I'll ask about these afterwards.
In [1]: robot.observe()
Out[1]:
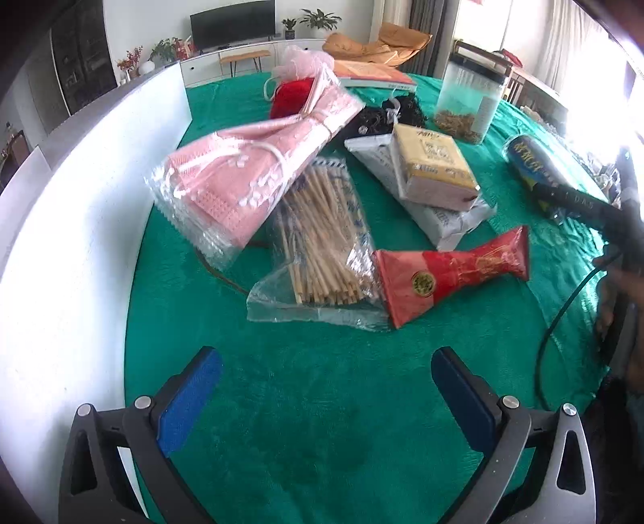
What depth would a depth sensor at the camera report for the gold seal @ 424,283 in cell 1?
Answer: approx. 5.1 inches
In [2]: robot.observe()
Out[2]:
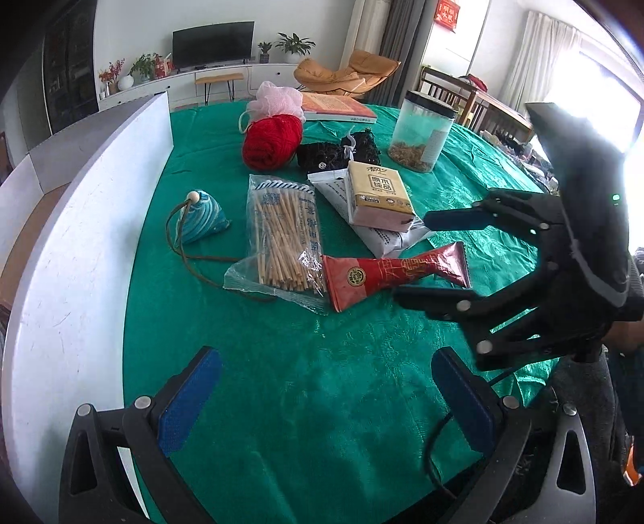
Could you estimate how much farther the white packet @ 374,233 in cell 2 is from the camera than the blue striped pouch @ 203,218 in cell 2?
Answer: approx. 1.4 inches
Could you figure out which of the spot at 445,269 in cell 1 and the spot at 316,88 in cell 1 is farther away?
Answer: the spot at 316,88 in cell 1
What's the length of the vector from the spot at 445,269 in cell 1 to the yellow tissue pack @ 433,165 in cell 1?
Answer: approx. 2.8 inches
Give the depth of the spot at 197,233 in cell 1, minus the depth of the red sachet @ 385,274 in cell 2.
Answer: -2.9 inches
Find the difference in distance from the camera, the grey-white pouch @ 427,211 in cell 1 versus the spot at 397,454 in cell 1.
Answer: approx. 2.6 inches
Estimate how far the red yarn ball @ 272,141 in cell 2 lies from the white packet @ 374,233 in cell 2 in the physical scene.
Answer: approx. 6.2 inches
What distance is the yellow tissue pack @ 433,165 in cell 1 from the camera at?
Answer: approx. 5.7 inches
